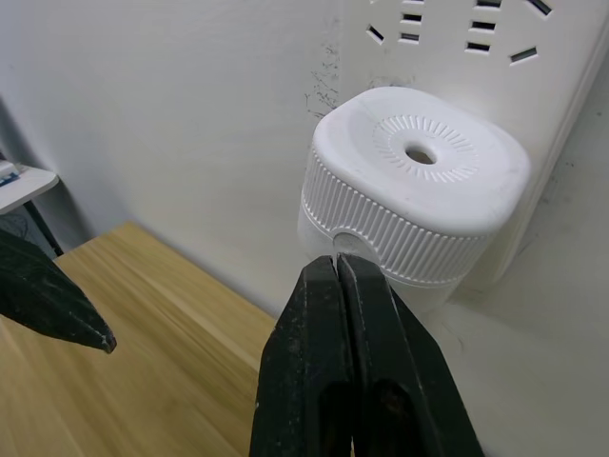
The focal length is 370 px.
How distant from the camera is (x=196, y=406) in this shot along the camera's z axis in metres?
0.32

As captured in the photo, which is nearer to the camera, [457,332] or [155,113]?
[457,332]

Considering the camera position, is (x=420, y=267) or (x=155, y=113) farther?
(x=155, y=113)

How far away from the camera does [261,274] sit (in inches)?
15.18

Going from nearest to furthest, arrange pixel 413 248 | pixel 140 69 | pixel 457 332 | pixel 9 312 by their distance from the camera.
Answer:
pixel 413 248
pixel 9 312
pixel 457 332
pixel 140 69

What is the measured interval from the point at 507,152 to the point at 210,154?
0.26 meters

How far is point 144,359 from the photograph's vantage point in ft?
1.19

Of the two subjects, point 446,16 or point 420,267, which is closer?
point 420,267

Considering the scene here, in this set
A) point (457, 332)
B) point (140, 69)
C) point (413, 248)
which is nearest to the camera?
point (413, 248)

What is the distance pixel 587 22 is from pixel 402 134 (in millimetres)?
60

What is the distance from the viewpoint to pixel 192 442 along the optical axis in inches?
11.50

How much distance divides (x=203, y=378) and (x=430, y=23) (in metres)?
0.33

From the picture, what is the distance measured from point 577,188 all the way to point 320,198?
0.378ft

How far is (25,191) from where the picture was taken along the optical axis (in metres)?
0.77

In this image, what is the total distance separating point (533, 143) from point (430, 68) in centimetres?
4.7

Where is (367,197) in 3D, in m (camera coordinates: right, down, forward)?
(0.016, -0.007, 0.096)

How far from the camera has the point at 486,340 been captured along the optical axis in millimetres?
223

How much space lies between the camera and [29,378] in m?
0.35

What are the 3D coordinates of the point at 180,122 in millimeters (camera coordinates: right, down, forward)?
(-112, -93, 331)

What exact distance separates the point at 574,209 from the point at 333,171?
0.389ft

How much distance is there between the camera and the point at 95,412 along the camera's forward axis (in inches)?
12.60

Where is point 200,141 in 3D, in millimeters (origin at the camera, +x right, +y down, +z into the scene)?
(-92, -74, 325)

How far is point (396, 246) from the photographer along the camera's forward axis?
0.319 feet
